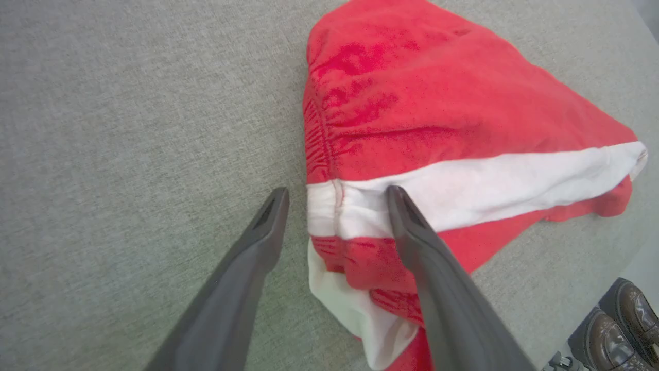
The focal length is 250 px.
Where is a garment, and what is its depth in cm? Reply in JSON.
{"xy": [443, 119], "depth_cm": 10.4}
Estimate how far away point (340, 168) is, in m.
0.103
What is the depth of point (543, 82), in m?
0.146
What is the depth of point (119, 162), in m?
0.110
